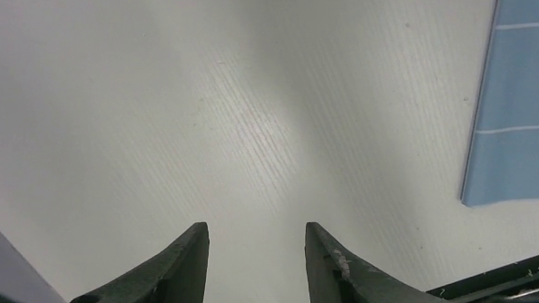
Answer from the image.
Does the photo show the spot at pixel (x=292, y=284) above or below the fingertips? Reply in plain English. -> The spot at pixel (x=292, y=284) appears below the fingertips in the photo.
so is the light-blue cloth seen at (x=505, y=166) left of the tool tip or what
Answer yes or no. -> No
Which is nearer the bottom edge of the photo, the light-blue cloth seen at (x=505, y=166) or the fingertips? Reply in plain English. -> The fingertips are nearer the bottom of the photo than the light-blue cloth seen at (x=505, y=166).
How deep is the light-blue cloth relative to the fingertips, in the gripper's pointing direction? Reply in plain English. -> Around 13 centimetres forward.
